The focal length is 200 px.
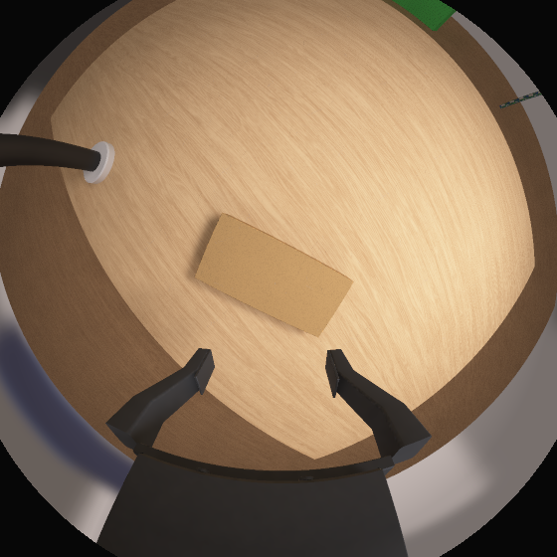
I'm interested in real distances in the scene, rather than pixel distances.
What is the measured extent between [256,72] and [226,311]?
430 millimetres

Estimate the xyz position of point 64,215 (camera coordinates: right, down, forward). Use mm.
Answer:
(-1781, -525, 907)

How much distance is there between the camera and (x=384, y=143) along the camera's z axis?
247 mm

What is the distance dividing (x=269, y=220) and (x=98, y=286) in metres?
1.525

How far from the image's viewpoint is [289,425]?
395 mm

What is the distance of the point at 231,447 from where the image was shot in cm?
146.3

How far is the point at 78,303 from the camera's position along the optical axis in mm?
1095

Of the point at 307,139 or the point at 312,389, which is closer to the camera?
the point at 307,139

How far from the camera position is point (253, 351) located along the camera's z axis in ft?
1.108

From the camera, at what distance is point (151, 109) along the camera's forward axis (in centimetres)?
22.5

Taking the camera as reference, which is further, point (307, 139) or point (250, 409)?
point (250, 409)

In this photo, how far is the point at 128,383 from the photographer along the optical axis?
1.280m

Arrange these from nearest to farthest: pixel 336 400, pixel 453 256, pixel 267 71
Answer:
pixel 267 71 < pixel 453 256 < pixel 336 400

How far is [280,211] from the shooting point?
0.280 metres

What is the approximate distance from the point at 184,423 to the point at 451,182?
2.259 metres

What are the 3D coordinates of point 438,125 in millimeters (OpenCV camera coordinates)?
(323, -309, 225)

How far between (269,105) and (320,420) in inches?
25.43
